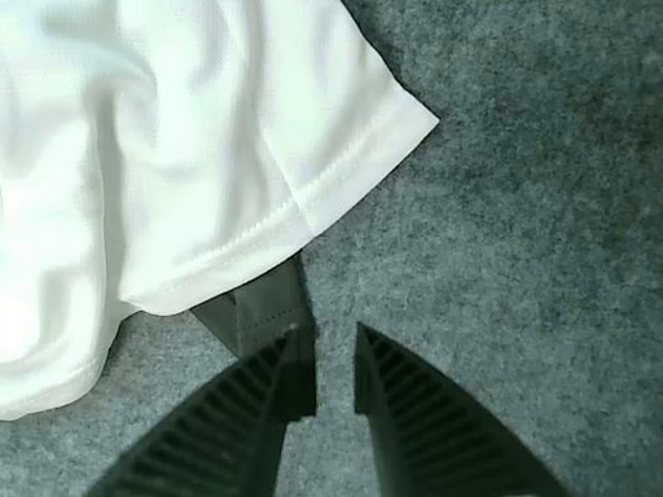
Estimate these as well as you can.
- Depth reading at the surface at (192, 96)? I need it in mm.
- Its depth is about 197 mm.
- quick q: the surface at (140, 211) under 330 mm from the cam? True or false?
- True.
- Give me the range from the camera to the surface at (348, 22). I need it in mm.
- Close to 201 mm.
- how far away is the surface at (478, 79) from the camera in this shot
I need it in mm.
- The surface at (478, 79) sits about 221 mm away.
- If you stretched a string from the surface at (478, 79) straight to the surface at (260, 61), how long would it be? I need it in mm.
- Close to 83 mm.
